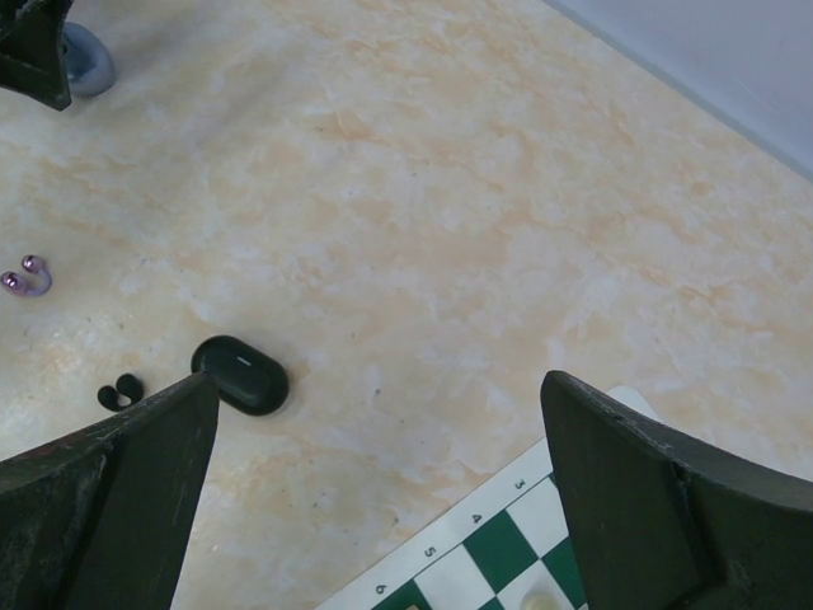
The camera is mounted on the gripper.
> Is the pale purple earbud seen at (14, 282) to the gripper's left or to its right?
left
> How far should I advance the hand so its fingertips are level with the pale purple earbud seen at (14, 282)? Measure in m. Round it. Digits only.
0.17
